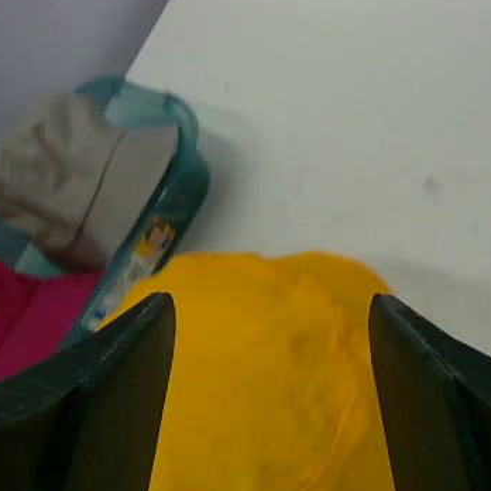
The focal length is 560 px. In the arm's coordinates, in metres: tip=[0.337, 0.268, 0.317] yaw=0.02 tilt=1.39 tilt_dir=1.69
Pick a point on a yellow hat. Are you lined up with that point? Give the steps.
Yellow hat: pixel (261, 426)
Going straight down, the gripper lands at: (477, 437)
Offset right in the picture ≈ -0.051 m
Offset up in the picture ≈ -0.018 m
Picture right, in the arm's axes = (cos(yaw), sin(yaw)) = (cos(0.02), sin(0.02)) = (1.000, 0.020)
Picture up, in the arm's axes = (-sin(yaw), cos(yaw)) = (-0.020, 1.000)
Move = offset right × picture right + offset up × picture up = -0.051 × (1.000, 0.020) + (-0.018) × (-0.020, 1.000) = (-0.051, -0.019) m
New position = tip + move = (0.337, 0.268) + (-0.051, -0.019) = (0.286, 0.249) m
Length of the move = √((-0.051)² + (-0.019)²) = 0.054 m
Lined up (within 0.02 m)? 0.054 ≥ 0.02, so no
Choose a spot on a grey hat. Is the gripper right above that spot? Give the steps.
Grey hat: pixel (57, 179)
Going straight down, the gripper lands at: (477, 437)
Offset right in the picture ≈ -0.314 m
Offset up in the picture ≈ 0.229 m
Picture right, in the arm's axes = (cos(yaw), sin(yaw)) = (cos(0.02), sin(0.02)) = (1.000, 0.020)
Picture up, in the arm's axes = (-sin(yaw), cos(yaw)) = (-0.020, 1.000)
Move = offset right × picture right + offset up × picture up = -0.314 × (1.000, 0.020) + 0.229 × (-0.020, 1.000) = (-0.319, 0.223) m
New position = tip + move = (0.337, 0.268) + (-0.319, 0.223) = (0.018, 0.491) m
Length of the move = √((-0.319)² + 0.223²) = 0.389 m
Lined up (within 0.02 m)? 0.389 ≥ 0.02, so no
